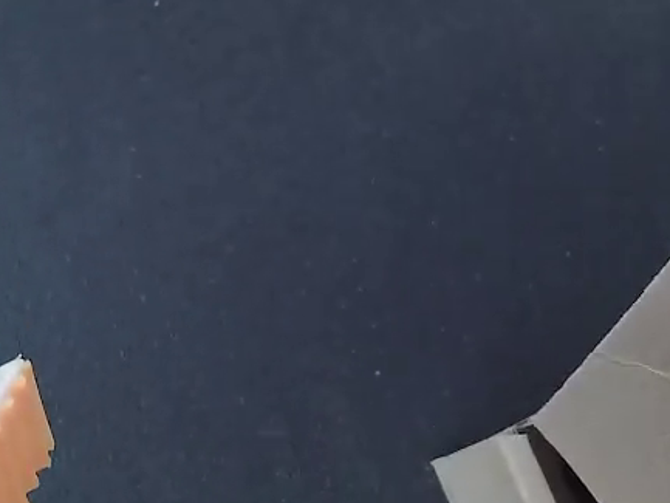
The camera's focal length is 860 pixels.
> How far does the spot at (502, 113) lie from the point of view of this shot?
29.7 cm
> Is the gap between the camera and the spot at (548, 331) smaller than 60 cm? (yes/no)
yes
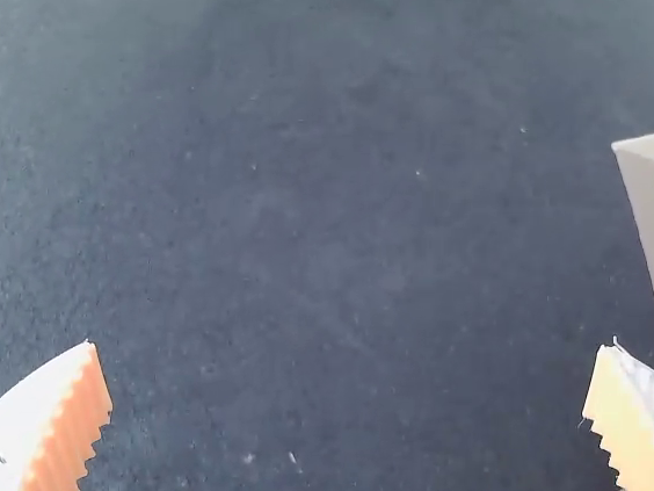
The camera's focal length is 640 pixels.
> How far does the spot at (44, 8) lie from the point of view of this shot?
43.5 cm
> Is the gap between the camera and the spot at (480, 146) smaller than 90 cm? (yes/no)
yes
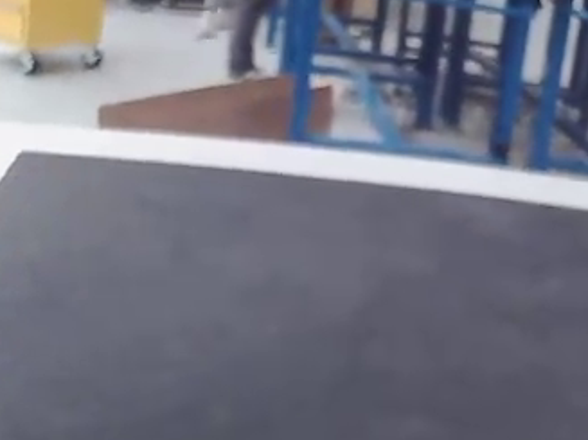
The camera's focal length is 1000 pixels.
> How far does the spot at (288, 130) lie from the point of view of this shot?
313.6 cm
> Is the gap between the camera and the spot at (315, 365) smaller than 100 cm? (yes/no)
yes
